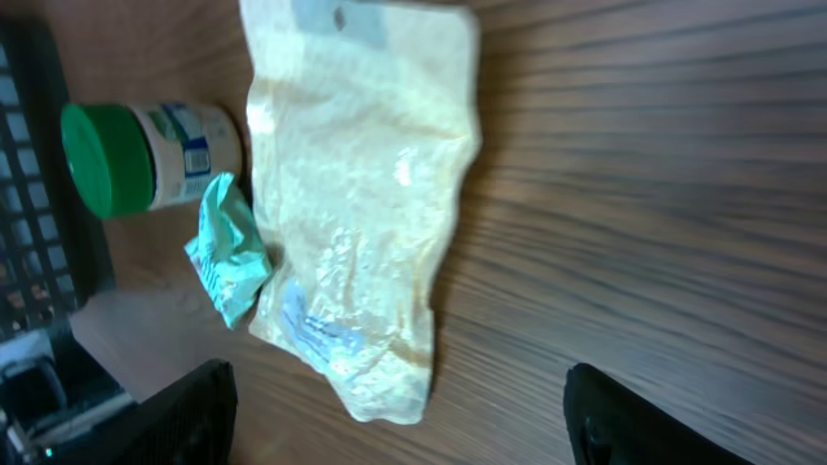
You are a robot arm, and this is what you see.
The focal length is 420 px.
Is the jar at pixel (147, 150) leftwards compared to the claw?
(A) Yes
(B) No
(A) Yes
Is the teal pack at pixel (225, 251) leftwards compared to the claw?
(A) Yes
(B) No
(A) Yes
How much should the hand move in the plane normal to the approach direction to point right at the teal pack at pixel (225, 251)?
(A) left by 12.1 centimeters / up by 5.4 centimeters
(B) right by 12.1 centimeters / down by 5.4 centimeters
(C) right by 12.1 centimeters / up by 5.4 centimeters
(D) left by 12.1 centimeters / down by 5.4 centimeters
(D) left by 12.1 centimeters / down by 5.4 centimeters
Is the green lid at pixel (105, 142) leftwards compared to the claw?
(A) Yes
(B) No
(A) Yes
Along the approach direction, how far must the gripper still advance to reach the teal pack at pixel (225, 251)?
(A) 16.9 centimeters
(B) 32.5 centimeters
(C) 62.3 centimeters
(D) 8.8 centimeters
(A) 16.9 centimeters
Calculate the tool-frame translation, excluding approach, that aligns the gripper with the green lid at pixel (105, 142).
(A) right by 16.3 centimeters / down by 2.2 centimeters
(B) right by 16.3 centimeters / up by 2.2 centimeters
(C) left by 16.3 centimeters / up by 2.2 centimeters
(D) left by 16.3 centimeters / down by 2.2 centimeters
(C) left by 16.3 centimeters / up by 2.2 centimeters
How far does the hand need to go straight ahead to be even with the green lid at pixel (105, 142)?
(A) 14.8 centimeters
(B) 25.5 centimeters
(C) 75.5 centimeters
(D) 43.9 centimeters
(A) 14.8 centimeters
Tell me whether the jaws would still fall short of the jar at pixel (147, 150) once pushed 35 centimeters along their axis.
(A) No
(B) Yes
(A) No
